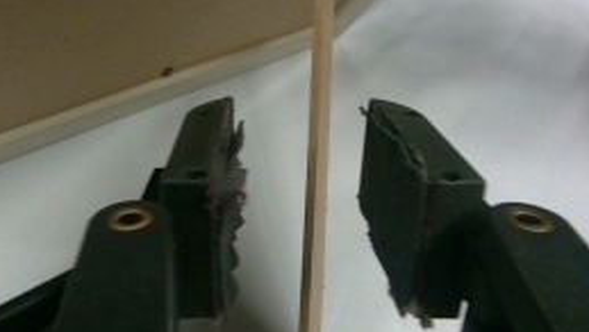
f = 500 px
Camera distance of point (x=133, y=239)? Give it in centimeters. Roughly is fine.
7cm

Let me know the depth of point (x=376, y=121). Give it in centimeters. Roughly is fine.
10cm

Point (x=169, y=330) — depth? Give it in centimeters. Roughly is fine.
5cm

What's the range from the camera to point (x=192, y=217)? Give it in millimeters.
78mm

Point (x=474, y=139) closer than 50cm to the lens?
Yes

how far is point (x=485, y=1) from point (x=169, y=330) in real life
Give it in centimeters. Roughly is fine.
38cm

